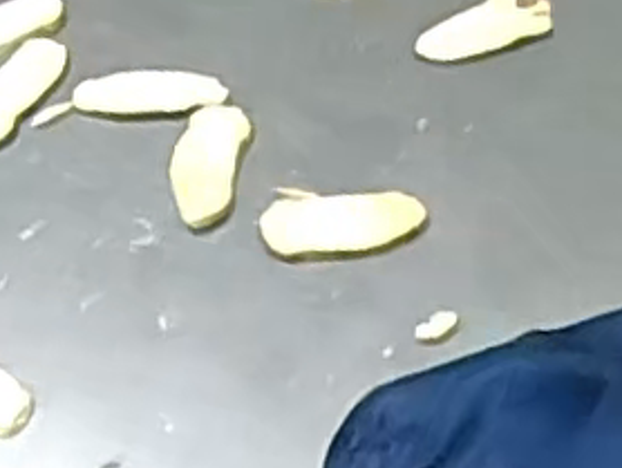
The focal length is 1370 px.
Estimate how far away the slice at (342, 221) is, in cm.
38.8
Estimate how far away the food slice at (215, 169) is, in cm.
41.0
